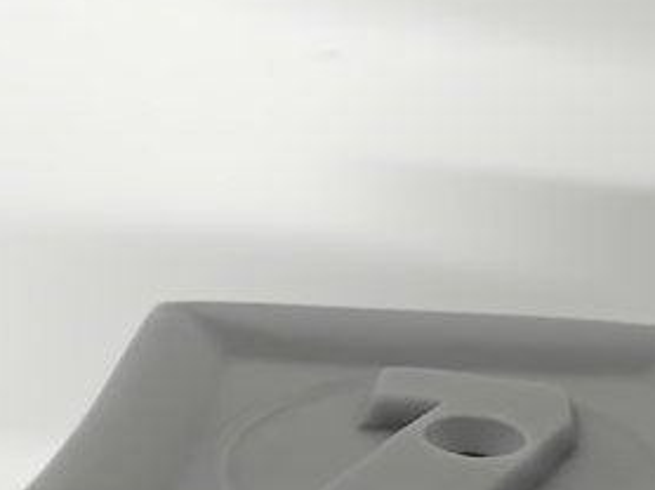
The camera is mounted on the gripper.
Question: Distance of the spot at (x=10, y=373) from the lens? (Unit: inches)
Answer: 8.3

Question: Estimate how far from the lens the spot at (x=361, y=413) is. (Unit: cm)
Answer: 9.5

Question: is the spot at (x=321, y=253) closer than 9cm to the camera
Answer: No

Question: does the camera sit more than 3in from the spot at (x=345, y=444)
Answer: Yes

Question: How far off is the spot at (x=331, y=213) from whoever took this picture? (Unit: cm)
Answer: 19.8

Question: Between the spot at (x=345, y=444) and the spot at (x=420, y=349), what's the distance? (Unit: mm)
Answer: 17

